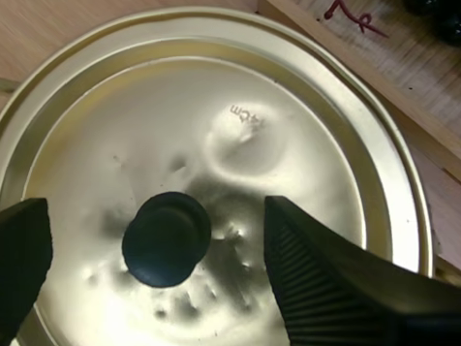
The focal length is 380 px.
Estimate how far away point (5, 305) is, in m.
0.090
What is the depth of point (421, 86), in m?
0.193
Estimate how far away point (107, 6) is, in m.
0.231
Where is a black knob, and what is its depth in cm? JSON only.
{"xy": [167, 238], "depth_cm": 11.1}
